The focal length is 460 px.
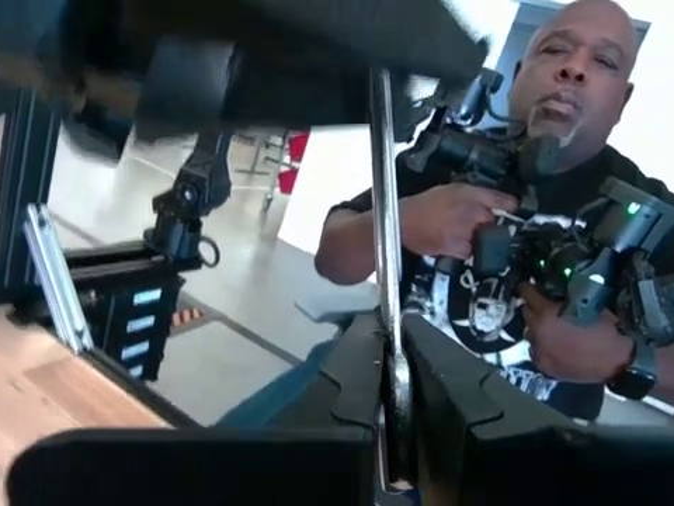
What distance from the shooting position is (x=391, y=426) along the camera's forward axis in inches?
3.29

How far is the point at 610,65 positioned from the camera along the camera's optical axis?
2.248 ft

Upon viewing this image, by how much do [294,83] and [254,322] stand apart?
87.87 inches

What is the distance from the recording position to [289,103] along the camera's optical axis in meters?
0.126

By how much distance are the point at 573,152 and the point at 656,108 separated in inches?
96.89

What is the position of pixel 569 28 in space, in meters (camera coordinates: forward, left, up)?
(0.694, -0.363, 0.350)

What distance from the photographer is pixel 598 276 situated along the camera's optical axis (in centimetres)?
45.9

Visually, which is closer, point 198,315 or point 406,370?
point 406,370

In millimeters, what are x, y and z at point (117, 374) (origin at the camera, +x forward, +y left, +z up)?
(436, 208, -115)

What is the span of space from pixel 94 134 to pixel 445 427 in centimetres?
12.9

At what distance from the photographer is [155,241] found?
0.688 metres

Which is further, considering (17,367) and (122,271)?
(122,271)

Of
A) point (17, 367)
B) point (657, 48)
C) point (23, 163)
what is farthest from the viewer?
point (657, 48)

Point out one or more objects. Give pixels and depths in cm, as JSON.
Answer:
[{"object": "silver wrench", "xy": [382, 198], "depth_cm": 10.4}]

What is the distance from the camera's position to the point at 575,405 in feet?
2.339

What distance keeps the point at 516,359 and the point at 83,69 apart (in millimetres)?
746

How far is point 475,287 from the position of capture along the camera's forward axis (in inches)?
30.17

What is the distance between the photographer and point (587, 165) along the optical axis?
71.2 cm
